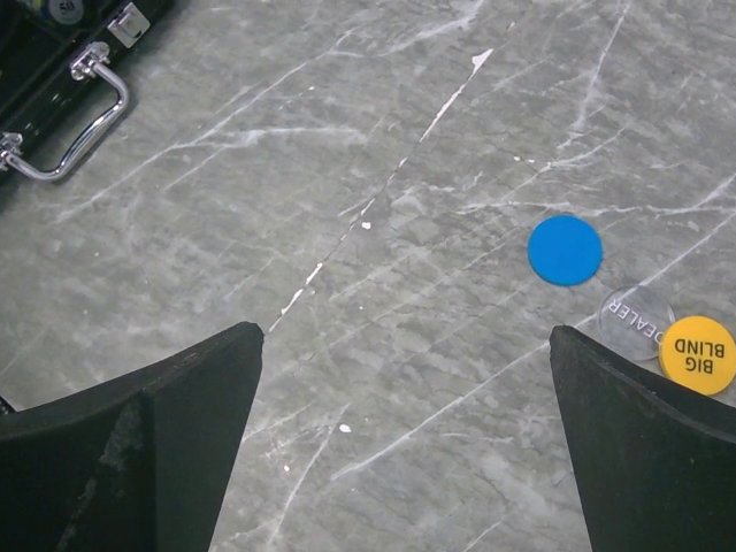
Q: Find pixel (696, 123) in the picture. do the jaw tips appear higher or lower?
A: lower
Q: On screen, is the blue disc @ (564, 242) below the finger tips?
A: no
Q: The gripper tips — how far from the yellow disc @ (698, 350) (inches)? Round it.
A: 10
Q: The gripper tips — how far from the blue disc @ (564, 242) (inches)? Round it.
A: 9
